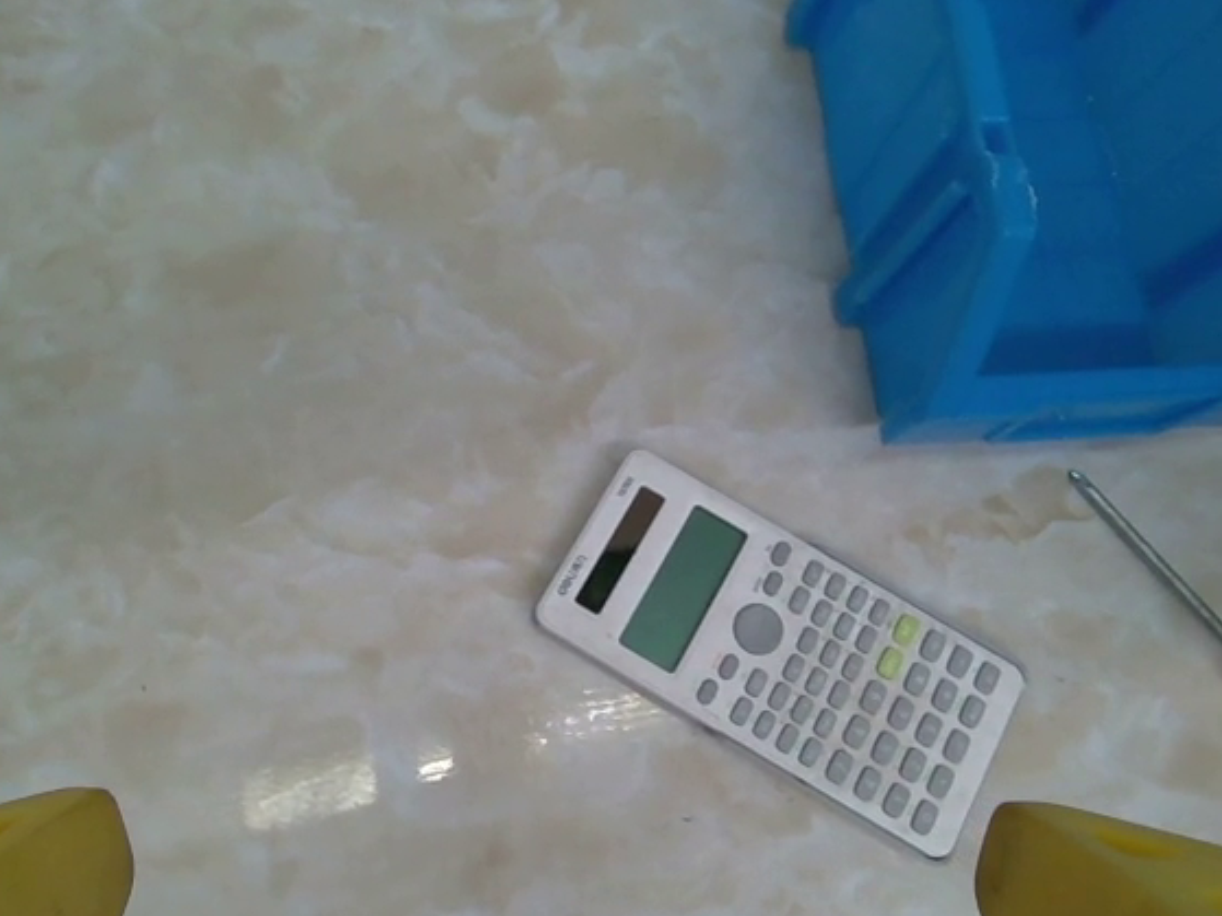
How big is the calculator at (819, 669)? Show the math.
True span ≈ 16.9 cm
Edges: (582, 529), (986, 769)
Span in pixels = √((986 − 582)² + (769 − 529)²) = 470 px
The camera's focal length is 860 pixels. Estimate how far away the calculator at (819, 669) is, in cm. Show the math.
Distance = focal length × true span / span in pixels = 860 × 16.9 / 470 = 30.9 cm
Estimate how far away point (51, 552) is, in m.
0.315
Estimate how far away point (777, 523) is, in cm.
33.6
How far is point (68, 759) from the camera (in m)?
0.299
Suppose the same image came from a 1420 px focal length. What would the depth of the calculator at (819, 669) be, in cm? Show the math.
Distance = focal length × true span / span in pixels = 1420 × 16.9 / 470 = 51.1 cm
